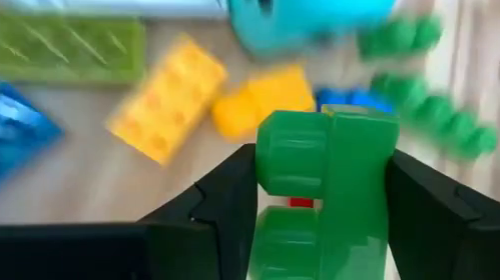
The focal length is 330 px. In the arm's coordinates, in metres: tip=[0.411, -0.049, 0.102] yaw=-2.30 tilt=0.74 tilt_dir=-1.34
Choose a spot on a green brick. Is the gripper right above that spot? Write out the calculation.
Green brick: at (320, 190)
Spot straight below the gripper: (319, 159)
Error right in the picture: about -0.009 m
Error up in the picture: about -0.009 m
Picture right, in the arm's axes = (cos(yaw), sin(yaw)) = (cos(-2.30), sin(-2.30)) = (-0.666, -0.746)
Picture up, in the arm's axes = (-sin(yaw), cos(yaw)) = (0.746, -0.666)
Move = error right * picture right + error up * picture up = -0.009 * (-0.666, -0.746) + (-0.009) * (0.746, -0.666) = (-0.001, 0.013) m
Target = tip + move = (0.411, -0.049) + (-0.001, 0.013) = (0.410, -0.036) m
Distance to move = sqrt((-0.001)^2 + 0.013^2) = 0.013 m
Lined up (within 0.02 m)? 0.013 < 0.02, so yes
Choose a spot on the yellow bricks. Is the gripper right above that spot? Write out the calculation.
Yellow bricks: at (167, 100)
Spot straight below the gripper: (319, 159)
Error right in the picture: about -0.041 m
Error up in the picture: about 0.035 m
Picture right, in the arm's axes = (cos(yaw), sin(yaw)) = (cos(-2.30), sin(-2.30)) = (-0.666, -0.746)
Picture up, in the arm's axes = (-sin(yaw), cos(yaw)) = (0.746, -0.666)
Move = error right * picture right + error up * picture up = -0.041 * (-0.666, -0.746) + 0.035 * (0.746, -0.666) = (0.053, 0.007) m
Target = tip + move = (0.411, -0.049) + (0.053, 0.007) = (0.464, -0.042) m
Distance to move = sqrt(0.053^2 + 0.007^2) = 0.053 m
Lined up (within 0.02 m)? 0.053 >= 0.02, so no
